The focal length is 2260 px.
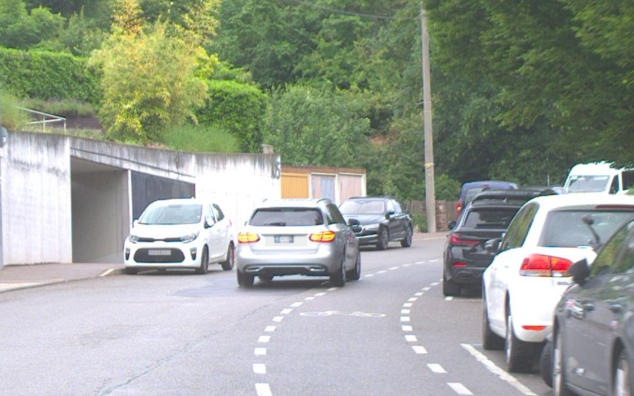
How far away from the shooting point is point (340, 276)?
37.0 meters

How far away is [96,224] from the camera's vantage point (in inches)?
2206

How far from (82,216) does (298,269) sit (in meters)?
14.3

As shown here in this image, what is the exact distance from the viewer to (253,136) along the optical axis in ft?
221

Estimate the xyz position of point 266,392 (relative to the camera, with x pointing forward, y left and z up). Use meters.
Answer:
(16.67, 0.37, -1.43)

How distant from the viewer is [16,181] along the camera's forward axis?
44.0 meters

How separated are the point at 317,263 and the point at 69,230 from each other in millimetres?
13597

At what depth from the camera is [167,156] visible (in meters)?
56.5

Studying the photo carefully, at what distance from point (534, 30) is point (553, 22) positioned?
407 centimetres

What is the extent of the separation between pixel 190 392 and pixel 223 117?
51.6 m

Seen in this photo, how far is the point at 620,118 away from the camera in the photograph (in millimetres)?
41723

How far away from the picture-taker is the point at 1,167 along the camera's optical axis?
144ft

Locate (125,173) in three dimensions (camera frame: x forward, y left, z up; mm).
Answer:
(55434, 4709, 604)

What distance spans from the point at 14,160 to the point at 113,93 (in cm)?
2507

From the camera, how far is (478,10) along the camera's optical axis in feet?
140

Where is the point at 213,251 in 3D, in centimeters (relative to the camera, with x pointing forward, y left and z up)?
(4394, 201, -103)

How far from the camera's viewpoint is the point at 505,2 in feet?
124
